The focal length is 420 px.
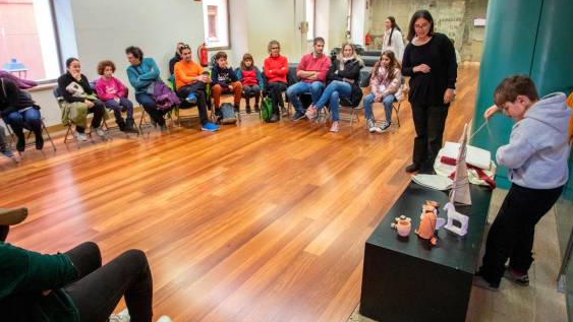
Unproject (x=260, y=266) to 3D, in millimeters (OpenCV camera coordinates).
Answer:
(-179, 706, 2737)

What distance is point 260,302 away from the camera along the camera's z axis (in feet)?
7.82

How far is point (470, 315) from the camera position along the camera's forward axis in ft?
7.46

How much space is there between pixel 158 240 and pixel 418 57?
9.22ft

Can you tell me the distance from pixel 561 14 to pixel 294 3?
8.89 meters

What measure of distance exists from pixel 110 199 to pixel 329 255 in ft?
7.13

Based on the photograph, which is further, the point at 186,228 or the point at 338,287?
the point at 186,228

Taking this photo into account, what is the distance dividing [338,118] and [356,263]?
378cm

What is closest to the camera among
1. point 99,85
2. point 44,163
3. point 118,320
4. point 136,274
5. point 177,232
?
point 136,274

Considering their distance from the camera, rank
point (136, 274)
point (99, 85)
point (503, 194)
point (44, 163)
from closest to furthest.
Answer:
point (136, 274)
point (503, 194)
point (44, 163)
point (99, 85)

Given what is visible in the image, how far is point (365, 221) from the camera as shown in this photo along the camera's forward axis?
3345 mm

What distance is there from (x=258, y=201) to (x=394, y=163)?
182 centimetres

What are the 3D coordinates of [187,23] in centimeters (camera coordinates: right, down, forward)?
(-192, -266, 809)

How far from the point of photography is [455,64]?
3.85 metres

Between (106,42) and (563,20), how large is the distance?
6.07 metres

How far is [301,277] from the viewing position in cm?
261

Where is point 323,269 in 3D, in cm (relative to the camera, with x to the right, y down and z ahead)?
(24, 71, 270)

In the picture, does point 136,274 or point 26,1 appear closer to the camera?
point 136,274

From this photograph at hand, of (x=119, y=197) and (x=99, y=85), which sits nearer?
(x=119, y=197)

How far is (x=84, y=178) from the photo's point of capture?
4.36 meters

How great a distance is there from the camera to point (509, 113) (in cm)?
225

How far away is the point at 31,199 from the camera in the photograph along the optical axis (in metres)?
3.80

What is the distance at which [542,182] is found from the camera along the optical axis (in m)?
2.14
